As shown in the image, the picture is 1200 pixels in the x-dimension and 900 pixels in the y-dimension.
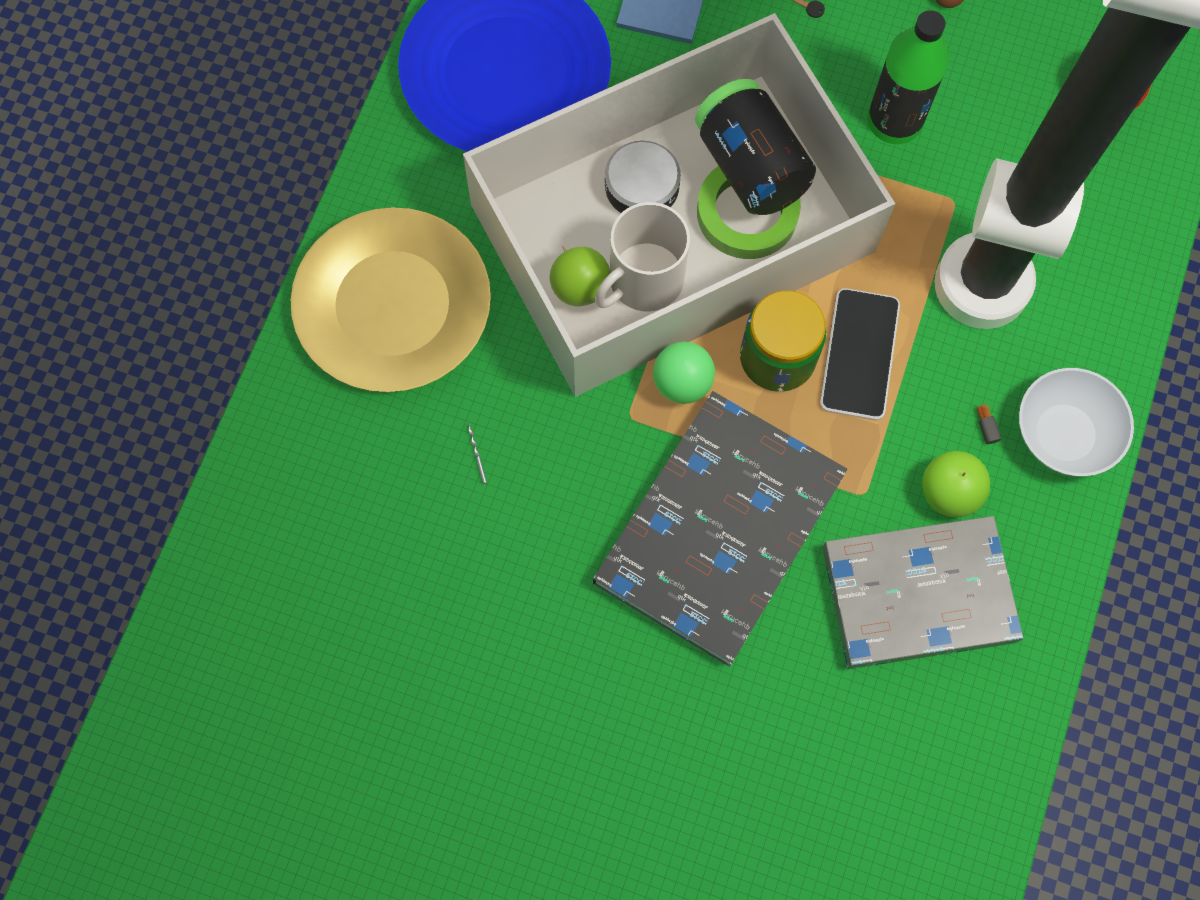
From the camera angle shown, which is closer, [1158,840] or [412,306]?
[412,306]

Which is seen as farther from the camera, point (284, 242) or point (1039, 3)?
point (284, 242)

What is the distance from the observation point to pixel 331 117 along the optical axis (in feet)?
9.019

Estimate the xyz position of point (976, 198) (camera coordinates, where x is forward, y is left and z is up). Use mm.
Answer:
(1775, -430, 287)

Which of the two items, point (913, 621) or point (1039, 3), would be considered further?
point (1039, 3)

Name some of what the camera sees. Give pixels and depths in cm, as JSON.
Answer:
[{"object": "plug", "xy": [988, 425], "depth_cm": 167.7}, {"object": "plate", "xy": [390, 299], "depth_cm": 172.8}]

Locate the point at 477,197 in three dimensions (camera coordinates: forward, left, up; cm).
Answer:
(169.7, 13.4, 27.6)

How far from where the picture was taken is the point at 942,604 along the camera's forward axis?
160.4 centimetres

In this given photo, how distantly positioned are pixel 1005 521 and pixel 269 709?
0.797 meters

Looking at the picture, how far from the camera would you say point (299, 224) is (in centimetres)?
268.5

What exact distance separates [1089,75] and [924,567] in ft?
1.820

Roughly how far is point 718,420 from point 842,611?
242mm

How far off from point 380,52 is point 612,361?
1357 mm

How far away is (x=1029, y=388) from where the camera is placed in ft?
5.444

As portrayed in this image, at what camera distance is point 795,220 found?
1734 mm

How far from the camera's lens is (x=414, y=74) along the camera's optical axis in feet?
5.909

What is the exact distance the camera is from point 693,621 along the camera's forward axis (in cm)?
159.9

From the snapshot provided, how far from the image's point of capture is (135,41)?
9.164 ft
